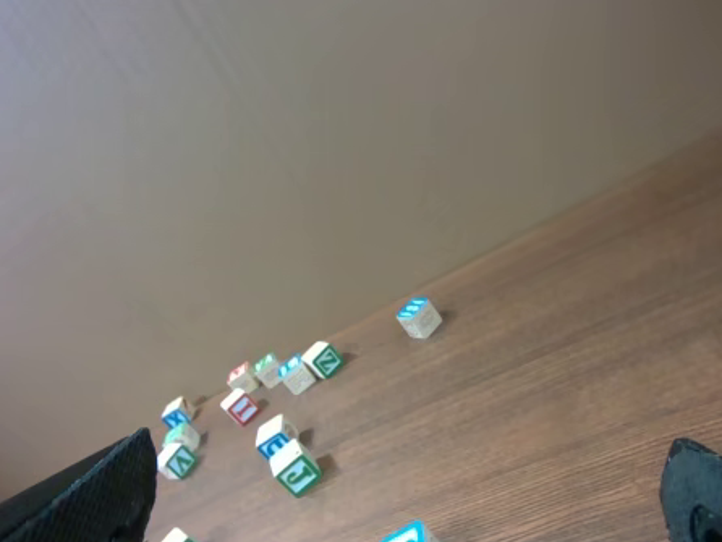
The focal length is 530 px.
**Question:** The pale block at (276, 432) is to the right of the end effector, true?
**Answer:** No

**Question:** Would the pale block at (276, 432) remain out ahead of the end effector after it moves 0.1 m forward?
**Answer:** Yes

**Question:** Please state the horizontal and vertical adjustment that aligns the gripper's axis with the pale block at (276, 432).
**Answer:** Left by 0.128 m and down by 0.274 m

